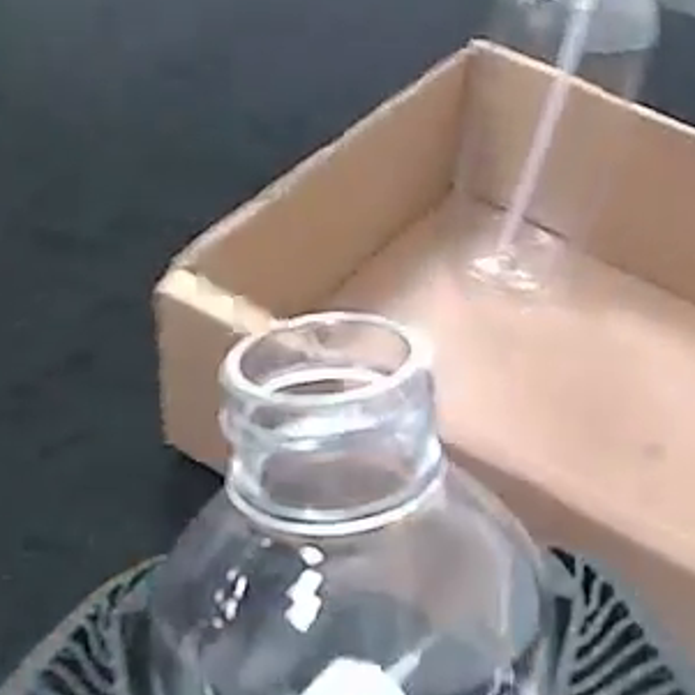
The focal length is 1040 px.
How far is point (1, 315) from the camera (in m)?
0.276
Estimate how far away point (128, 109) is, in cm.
34.1
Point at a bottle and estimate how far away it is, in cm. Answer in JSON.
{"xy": [354, 631], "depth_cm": 10.1}
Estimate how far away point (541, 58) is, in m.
0.265
